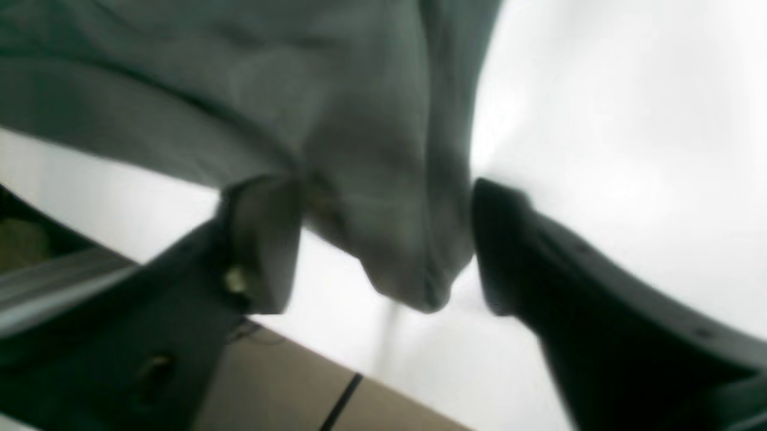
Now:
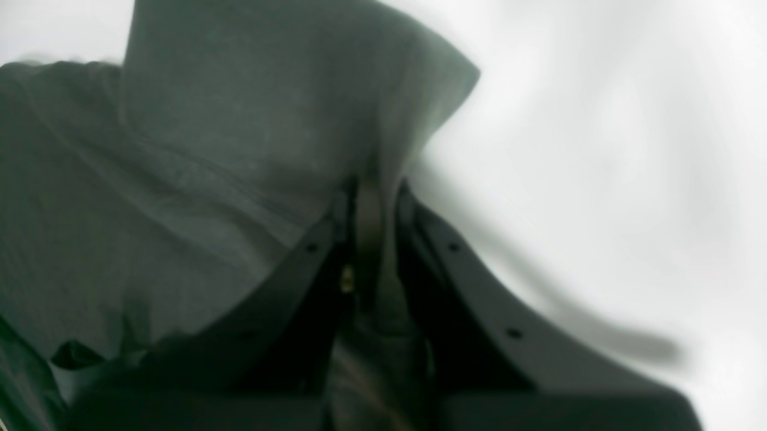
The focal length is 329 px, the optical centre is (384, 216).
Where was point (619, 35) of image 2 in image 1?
out of view
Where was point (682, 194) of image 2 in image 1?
out of view
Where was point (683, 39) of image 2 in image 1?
out of view
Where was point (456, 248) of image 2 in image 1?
on the gripper
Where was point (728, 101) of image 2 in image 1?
out of view
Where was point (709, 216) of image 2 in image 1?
out of view
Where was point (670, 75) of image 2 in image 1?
out of view
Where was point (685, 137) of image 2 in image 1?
out of view
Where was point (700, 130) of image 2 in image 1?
out of view
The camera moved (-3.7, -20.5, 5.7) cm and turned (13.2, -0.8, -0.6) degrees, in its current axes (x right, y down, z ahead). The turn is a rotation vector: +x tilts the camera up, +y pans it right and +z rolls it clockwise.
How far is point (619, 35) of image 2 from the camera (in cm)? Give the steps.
Match in image 1: out of view, so can't triangulate
Depth ≈ 9.1 cm
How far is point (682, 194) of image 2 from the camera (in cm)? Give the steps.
Match in image 1: out of view, so can't triangulate
Depth ≈ 8.6 cm
